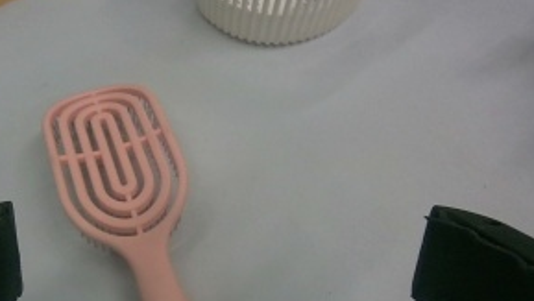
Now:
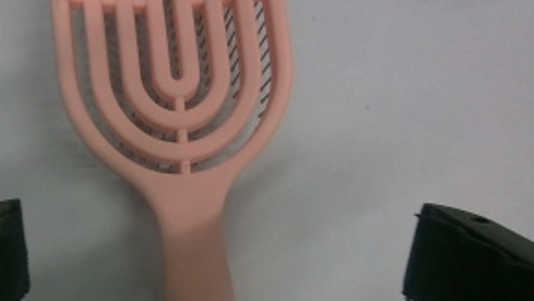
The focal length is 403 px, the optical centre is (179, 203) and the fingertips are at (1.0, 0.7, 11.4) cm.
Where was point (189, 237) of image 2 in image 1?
[149, 269]
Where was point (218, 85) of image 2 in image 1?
[148, 184]
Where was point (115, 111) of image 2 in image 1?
[92, 207]
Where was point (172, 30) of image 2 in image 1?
[117, 163]
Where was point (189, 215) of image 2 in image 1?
[147, 256]
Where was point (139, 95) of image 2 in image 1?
[104, 197]
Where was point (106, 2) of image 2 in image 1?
[79, 157]
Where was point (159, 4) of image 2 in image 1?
[108, 152]
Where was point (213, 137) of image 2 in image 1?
[151, 210]
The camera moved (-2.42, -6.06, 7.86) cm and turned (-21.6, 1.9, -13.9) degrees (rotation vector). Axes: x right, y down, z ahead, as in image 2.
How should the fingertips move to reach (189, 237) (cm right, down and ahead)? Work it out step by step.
Same point in image 1: (149, 269)
Lens distortion: small
Without the rotation = (149, 269) rotated by (21.6, -1.9, 13.9) degrees = (139, 106)
Disparity in y = 106 - 237 = -131 px
Pixels from centre = 106 - 203 = -97 px
Depth = (focal length × move down - pixels from centre × move ahead) / disparity = (403 × (-6.06) - (-97) × 7.86) / (-131) = (-2442.18 - (-762.42)) / (-131) = -1679.76 / (-131) = 12.8 cm
Right of the camera = (x - centre x) × depth / focal length = (189 - 179) × 12.8 / 403 = 0.3 cm
Down from the camera = (y - centre y) × depth / focal length = (237 - 203) × 12.8 / 403 = 1.1 cm
Offset = (right, down, depth) - fingertips = (0.3, 1.1, 12.8) - (1.0, 0.7, 11.4) = (-0.7, 0.4, 1.4) cm
Between the fingers? maybe
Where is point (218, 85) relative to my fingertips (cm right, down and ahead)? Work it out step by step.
Same point in image 1: (148, 184)
Lens distortion: small
Without the rotation = (148, 184) rotated by (21.6, -1.9, 13.9) degrees = (157, 13)
Disparity in y = 13 - 85 = -72 px
Pixels from centre = 13 - 203 = -190 px
Depth = (focal length × move down - pixels from centre × move ahead) / disparity = (403 × (-6.06) - (-190) × 7.86) / (-72) = (-2442.18 - (-1493.4)) / (-72) = -948.78 / (-72) = 13.2 cm
Right of the camera = (x - centre x) × depth / focal length = (218 - 179) × 13.2 / 403 = 1.3 cm
Down from the camera = (y - centre y) × depth / focal length = (85 - 203) × 13.2 / 403 = -3.9 cm
Offset = (right, down, depth) - fingertips = (1.3, -3.9, 13.2) - (1.0, 0.7, 11.4) = (0.3, -4.6, 1.8) cm
Between the fingers? no
